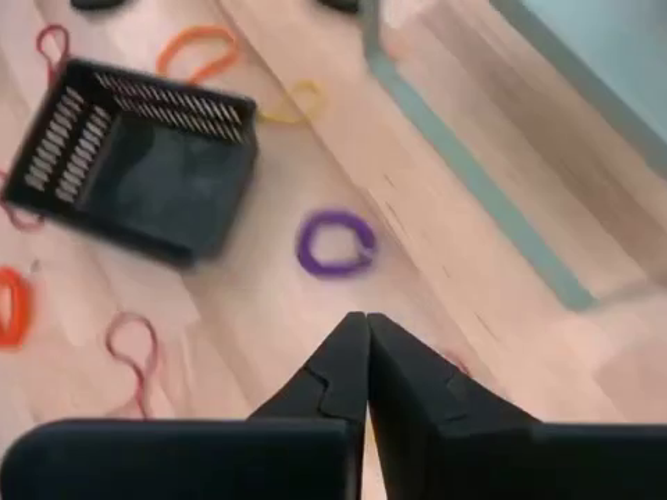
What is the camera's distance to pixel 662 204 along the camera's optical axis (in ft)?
0.920

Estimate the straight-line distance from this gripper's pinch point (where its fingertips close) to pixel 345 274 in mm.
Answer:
192

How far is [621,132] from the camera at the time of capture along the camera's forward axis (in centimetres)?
15.2

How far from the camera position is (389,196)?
31.0 centimetres

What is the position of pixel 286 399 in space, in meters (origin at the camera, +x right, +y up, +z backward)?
(-0.007, -0.021, -0.064)

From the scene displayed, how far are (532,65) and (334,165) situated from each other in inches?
6.16

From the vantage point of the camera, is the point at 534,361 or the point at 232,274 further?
the point at 232,274

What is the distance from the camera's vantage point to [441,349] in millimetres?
280

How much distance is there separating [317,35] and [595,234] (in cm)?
24.7

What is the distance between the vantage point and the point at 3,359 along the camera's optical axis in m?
0.322

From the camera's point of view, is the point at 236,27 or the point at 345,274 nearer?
the point at 345,274

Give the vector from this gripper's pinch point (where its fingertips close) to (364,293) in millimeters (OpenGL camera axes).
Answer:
(11, -9, -187)

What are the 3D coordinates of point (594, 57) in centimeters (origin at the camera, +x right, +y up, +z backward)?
(8.7, 6.4, -15.0)

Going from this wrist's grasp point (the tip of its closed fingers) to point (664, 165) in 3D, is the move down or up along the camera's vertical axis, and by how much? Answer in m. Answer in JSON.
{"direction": "up", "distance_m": 0.046}

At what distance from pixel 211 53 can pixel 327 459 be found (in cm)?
38.3

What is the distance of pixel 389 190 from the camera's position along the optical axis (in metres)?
0.311

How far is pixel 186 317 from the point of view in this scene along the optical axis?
1.018 feet

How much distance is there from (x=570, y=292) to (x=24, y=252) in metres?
0.391

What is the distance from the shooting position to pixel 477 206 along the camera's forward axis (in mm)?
299

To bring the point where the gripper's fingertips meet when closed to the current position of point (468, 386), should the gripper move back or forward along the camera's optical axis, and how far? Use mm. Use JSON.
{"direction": "back", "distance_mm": 40}

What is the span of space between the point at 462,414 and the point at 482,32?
336mm

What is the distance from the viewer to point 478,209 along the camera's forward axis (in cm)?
29.8

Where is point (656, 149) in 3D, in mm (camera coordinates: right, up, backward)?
(103, 32, -144)

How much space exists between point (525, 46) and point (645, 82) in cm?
20.1

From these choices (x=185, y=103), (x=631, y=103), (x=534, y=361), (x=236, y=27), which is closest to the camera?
(x=631, y=103)

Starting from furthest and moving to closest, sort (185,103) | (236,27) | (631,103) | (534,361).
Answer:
(236,27), (185,103), (534,361), (631,103)
